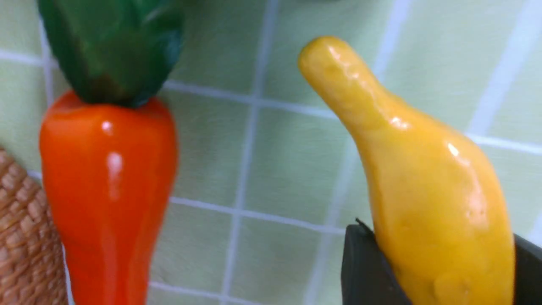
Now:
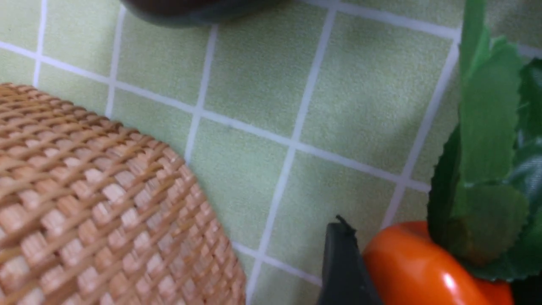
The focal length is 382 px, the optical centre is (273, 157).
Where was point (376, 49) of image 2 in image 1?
out of view
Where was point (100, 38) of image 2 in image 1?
out of view
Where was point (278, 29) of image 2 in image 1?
out of view
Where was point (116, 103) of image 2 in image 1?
out of view
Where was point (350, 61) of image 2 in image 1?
out of view
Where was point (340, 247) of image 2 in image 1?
on the gripper
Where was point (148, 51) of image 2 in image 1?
out of view
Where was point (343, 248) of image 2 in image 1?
on the gripper
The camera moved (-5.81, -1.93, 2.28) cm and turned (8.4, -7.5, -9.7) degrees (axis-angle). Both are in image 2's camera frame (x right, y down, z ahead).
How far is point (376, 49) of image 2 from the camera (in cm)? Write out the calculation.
Match in image 1: out of view, so can't triangulate
Estimated depth ≈ 11.8 cm
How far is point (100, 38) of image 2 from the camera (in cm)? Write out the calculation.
Match in image 1: out of view, so can't triangulate
Estimated depth ≈ 15.0 cm
